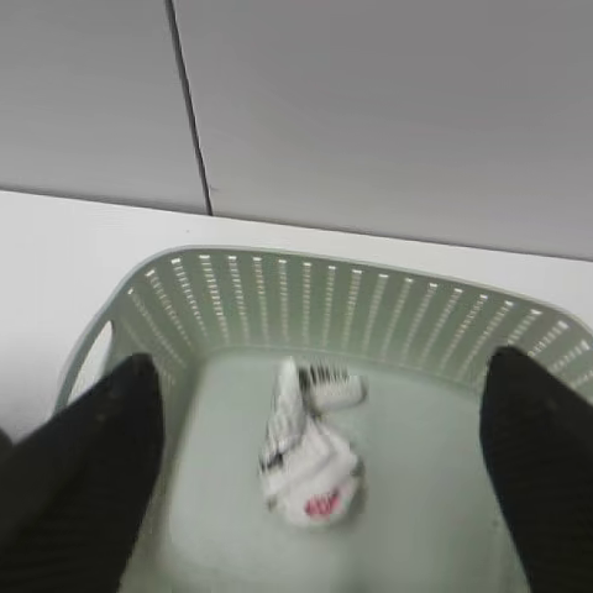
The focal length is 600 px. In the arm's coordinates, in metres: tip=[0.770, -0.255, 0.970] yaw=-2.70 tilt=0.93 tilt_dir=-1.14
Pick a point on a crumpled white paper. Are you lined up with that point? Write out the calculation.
Crumpled white paper: at (305, 452)
Going straight down, the gripper lands at: (317, 511)
Error right in the picture ≈ -0.005 m
Error up in the picture ≈ 0.024 m
Picture right, in the arm's axes = (cos(yaw), sin(yaw)) = (cos(-2.70), sin(-2.70)) = (-0.904, -0.427)
Picture up, in the arm's axes = (-sin(yaw), cos(yaw)) = (0.427, -0.904)
Move = error right · picture right + error up · picture up = -0.005 · (-0.904, -0.427) + 0.024 · (0.427, -0.904) = (0.015, -0.020) m
Target = tip + move = (0.770, -0.255) + (0.015, -0.020) = (0.785, -0.275) m
Distance to move = √(0.015² + (-0.020)²) = 0.025 m
Lined up (within 0.02 m)? 0.025 ≥ 0.02, so no
